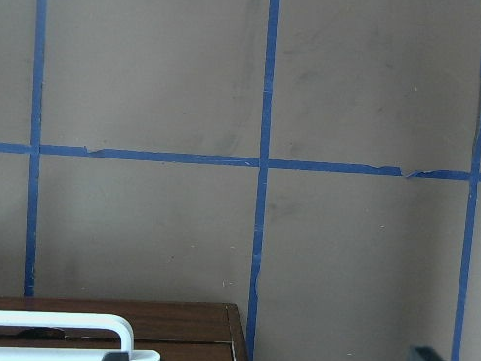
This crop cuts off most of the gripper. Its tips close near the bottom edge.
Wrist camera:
Does the end effector need a leftward or rightward shift to align with the white bar handle? Reply in plain English. It's left for the white bar handle.
How far away along the pointing direction is the white bar handle from the gripper fingertips? No need to be exact. Reply in plain English. Approx. 18 cm.
